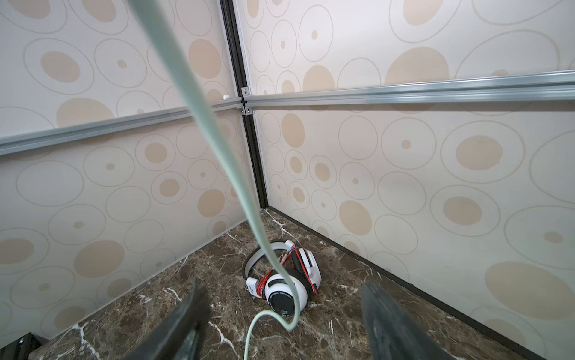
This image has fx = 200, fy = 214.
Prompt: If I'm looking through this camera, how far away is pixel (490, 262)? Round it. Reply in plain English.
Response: Roughly 38 cm.

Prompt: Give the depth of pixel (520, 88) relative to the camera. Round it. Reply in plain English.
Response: Looks like 26 cm.

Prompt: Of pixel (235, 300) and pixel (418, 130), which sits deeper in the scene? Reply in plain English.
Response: The more distant is pixel (235, 300).

